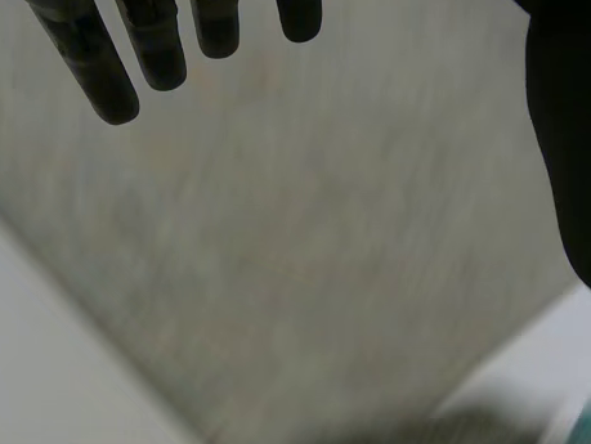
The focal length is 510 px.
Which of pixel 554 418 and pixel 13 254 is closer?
pixel 554 418

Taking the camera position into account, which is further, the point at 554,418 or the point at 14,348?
the point at 14,348

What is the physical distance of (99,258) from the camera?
1.818 feet

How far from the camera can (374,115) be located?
0.551 metres

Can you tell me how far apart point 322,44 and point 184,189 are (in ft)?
0.708

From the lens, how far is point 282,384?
1.841 feet

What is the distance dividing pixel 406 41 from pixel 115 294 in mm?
419

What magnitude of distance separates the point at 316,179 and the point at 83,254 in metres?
0.265

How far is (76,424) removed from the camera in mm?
482

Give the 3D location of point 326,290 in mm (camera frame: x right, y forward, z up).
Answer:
(35, 558, -76)

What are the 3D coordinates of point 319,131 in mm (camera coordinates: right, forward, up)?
(27, 551, 97)

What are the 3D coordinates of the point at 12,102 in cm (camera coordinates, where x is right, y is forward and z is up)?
(-29.9, 54.7, 12.6)

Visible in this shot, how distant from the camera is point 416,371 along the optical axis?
562 mm

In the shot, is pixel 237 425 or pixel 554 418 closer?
pixel 554 418

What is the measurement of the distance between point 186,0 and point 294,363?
40.8 cm

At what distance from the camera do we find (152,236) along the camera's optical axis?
55.4 cm

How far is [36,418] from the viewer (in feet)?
1.559

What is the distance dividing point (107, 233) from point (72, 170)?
0.076 metres

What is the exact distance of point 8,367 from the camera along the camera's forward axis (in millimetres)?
486

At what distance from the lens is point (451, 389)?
56.2 centimetres

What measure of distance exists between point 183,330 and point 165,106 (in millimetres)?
243
